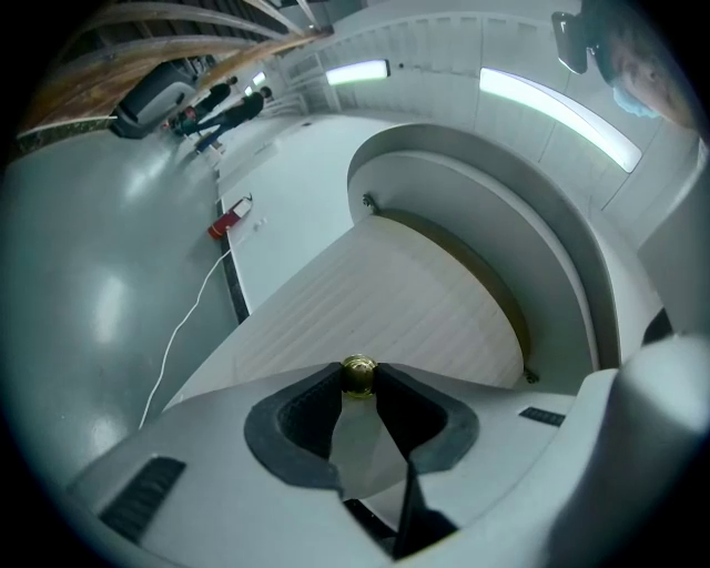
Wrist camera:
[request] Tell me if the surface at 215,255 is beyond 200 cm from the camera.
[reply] No
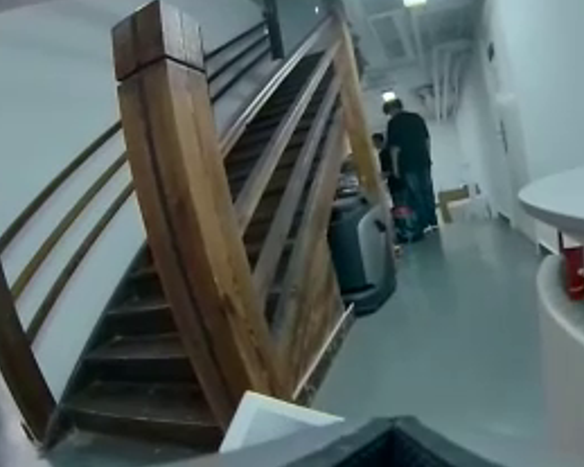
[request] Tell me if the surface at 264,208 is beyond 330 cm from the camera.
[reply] No
